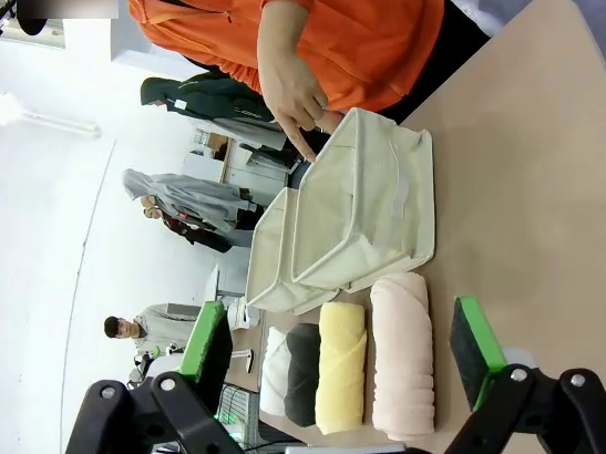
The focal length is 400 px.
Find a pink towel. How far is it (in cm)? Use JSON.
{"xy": [404, 410], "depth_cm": 43.4}
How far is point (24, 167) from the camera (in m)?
4.097
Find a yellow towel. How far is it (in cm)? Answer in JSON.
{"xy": [342, 332], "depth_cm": 62.8}
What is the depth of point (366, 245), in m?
0.518
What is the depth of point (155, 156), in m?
5.192
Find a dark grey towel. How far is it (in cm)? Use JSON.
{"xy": [304, 338], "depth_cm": 76.0}
